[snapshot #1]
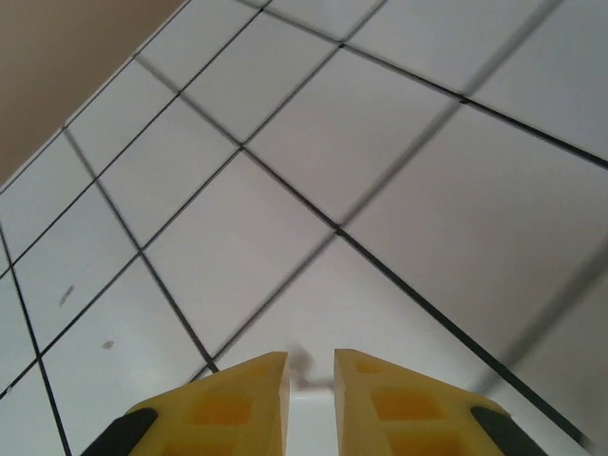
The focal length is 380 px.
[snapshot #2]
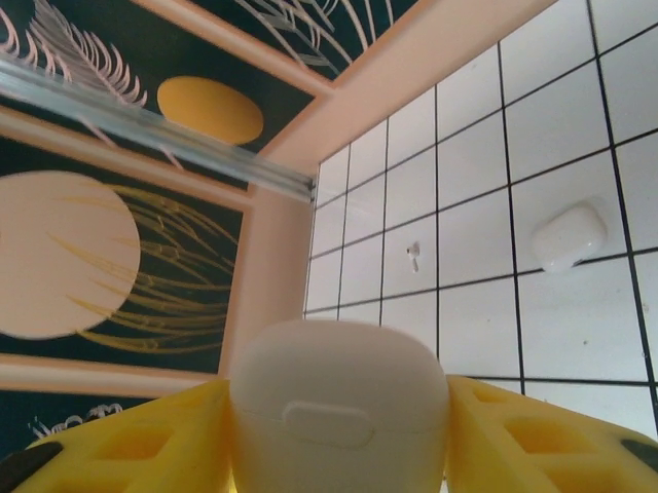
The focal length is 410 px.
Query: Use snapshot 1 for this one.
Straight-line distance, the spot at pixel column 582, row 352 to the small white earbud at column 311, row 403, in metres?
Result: 0.114
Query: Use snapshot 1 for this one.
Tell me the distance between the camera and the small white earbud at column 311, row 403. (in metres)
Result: 0.175
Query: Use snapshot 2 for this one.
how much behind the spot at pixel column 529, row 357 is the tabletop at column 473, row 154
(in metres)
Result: 0.116
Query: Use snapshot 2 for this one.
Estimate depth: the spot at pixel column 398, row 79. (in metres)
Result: 0.583
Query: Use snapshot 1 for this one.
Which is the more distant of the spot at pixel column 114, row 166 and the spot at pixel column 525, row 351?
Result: spot at pixel column 114, row 166
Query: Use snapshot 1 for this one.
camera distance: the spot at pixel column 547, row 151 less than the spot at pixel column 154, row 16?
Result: Yes.
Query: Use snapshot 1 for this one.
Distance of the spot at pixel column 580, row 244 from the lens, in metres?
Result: 0.157
